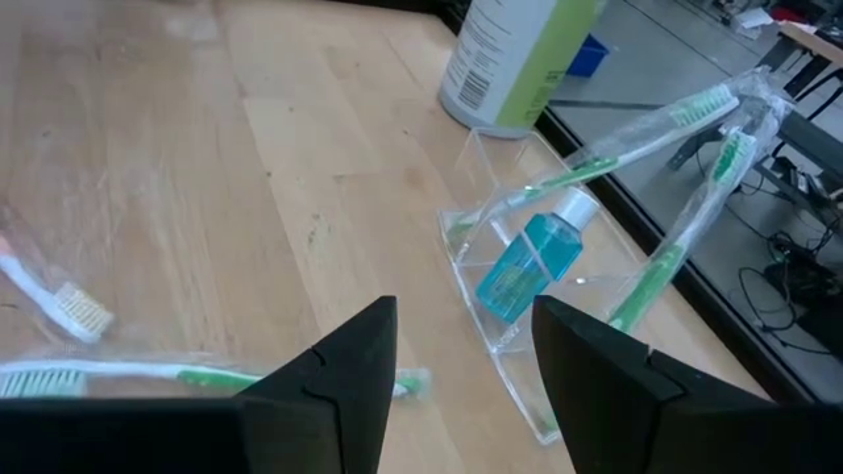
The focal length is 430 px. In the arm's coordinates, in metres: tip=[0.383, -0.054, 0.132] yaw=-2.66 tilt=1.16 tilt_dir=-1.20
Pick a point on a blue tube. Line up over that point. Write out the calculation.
Blue tube: at (527, 265)
Spot straight below the gripper: (371, 471)
Gap right in the picture ≈ 0.077 m
Gap up in the picture ≈ 0.106 m
Picture right, in the arm's axes = (cos(yaw), sin(yaw)) = (cos(-2.66), sin(-2.66)) = (-0.886, -0.463)
Picture up, in the arm's axes = (-sin(yaw), cos(yaw)) = (0.463, -0.886)
Move = gap right · picture right + gap up · picture up = 0.077 · (-0.886, -0.463) + 0.106 · (0.463, -0.886) = (-0.019, -0.130) m
New position = tip + move = (0.383, -0.054) + (-0.019, -0.130) = (0.364, -0.184) m
Length of the move = √((-0.019)² + (-0.130)²) = 0.131 m
Lined up before moving (within 0.02 m)? 0.131 ≥ 0.02, so no
